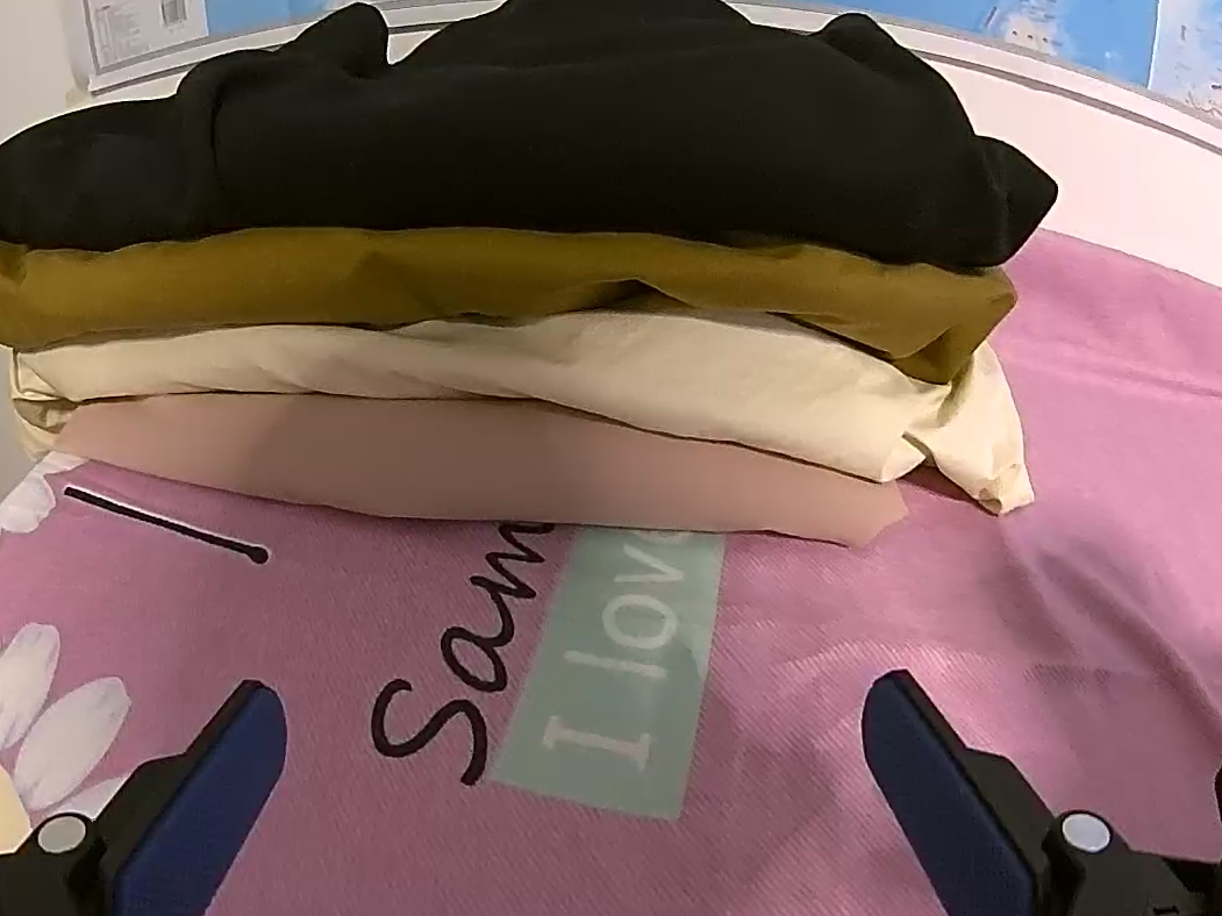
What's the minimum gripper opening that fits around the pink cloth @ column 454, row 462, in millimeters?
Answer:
I'd say 39 mm.
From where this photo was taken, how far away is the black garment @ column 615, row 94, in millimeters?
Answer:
Maybe 172 mm.
